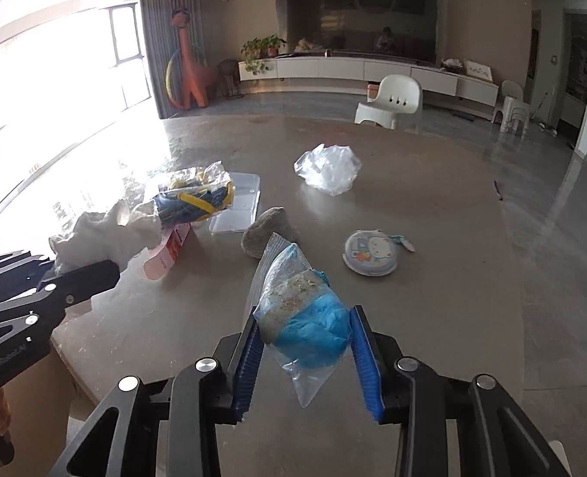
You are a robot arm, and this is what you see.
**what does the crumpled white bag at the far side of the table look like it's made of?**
Thin plastic

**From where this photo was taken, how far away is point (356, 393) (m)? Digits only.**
0.164

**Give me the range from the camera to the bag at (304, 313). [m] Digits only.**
0.108

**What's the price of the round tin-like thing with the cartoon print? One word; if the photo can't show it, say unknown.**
Unknown

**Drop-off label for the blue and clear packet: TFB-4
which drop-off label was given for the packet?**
TFB-4

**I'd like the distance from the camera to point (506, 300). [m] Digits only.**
0.200

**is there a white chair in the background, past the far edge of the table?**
Yes, there is.

